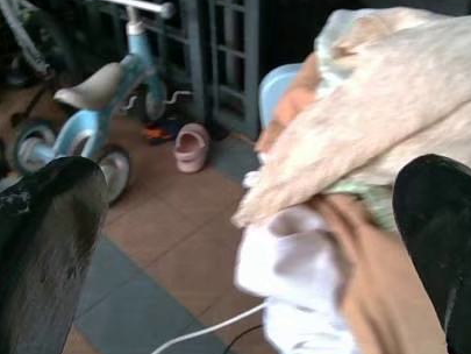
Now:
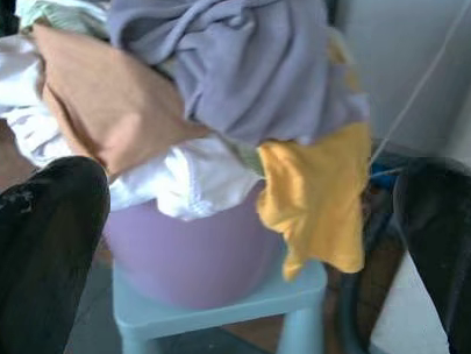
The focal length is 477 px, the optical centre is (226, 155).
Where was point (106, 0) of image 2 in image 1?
hidden
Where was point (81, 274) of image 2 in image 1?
on the gripper
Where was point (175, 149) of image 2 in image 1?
out of view
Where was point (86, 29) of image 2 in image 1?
hidden
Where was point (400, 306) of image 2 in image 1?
out of view
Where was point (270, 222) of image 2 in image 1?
out of view
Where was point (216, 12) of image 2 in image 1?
out of view
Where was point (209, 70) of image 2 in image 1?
out of view
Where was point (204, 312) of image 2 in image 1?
out of view
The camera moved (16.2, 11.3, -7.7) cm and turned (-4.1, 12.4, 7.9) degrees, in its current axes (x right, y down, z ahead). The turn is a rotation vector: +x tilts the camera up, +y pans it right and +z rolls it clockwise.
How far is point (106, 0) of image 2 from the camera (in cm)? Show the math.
In image 1: hidden, so can't triangulate
Estimated depth ≈ 41.6 cm
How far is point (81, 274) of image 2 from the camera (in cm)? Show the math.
In image 1: it moves with the camera, so can't triangulate
Estimated depth ≈ 9.0 cm
